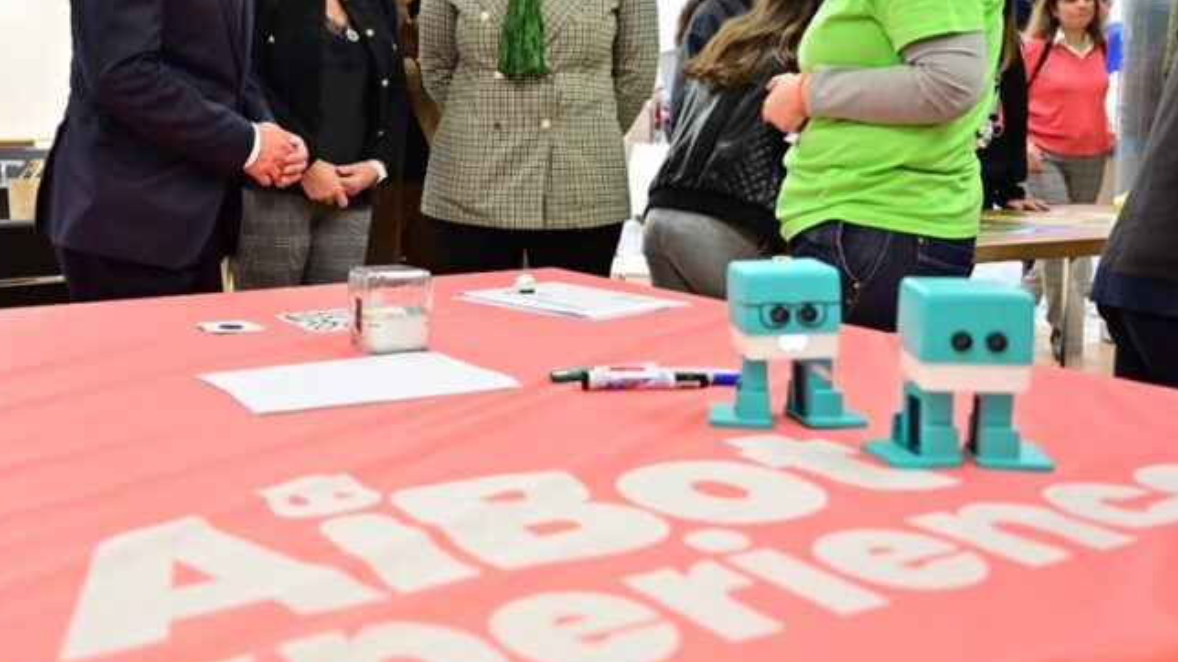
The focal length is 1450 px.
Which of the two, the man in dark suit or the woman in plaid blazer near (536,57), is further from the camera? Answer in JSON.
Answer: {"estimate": "woman in plaid blazer"}
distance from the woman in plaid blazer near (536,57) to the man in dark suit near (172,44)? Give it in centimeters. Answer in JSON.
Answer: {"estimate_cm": 67}
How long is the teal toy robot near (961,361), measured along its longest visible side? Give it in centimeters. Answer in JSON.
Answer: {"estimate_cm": 14}
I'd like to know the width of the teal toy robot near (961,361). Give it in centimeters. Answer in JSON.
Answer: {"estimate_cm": 10}
